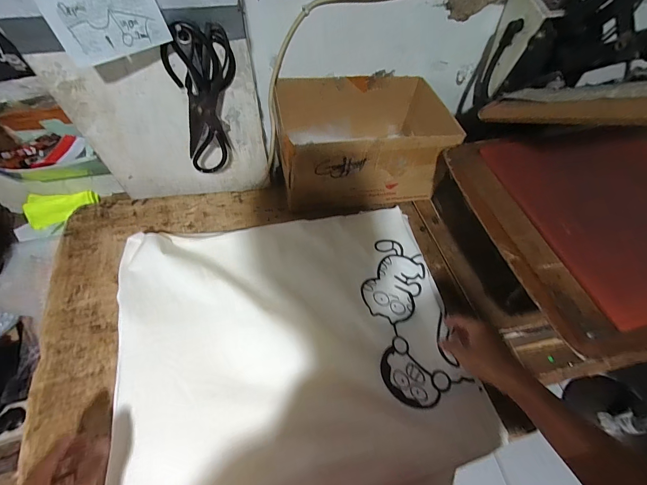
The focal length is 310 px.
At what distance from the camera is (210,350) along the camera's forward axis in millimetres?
502

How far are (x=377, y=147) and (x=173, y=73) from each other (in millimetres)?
374

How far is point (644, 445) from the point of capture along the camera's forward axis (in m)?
1.25

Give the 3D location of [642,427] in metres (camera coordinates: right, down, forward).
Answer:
(1.163, 0.676, 1.122)

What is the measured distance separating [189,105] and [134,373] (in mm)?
438

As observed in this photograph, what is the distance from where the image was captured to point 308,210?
698 millimetres

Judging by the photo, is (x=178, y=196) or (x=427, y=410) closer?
(x=427, y=410)

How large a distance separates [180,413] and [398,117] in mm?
828

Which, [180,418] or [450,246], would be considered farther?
[450,246]

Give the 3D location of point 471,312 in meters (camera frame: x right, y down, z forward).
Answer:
(0.297, 0.141, 0.620)

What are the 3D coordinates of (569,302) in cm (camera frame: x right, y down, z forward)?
(37.1, 9.0, 46.6)

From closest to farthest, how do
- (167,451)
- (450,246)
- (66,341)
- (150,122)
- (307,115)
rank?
1. (167,451)
2. (66,341)
3. (150,122)
4. (450,246)
5. (307,115)

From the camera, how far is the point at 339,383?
1.676ft

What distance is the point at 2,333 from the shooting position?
65.5 centimetres

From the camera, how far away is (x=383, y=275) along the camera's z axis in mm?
646

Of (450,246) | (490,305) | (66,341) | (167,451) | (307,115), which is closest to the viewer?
(167,451)

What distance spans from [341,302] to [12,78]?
752 millimetres

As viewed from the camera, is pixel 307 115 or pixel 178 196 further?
pixel 307 115

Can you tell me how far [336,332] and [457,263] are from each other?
32.3 cm

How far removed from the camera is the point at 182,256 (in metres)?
0.56

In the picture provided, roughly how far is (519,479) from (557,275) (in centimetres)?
111.7

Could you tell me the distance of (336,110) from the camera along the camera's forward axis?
792 mm

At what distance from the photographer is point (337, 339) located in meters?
0.55
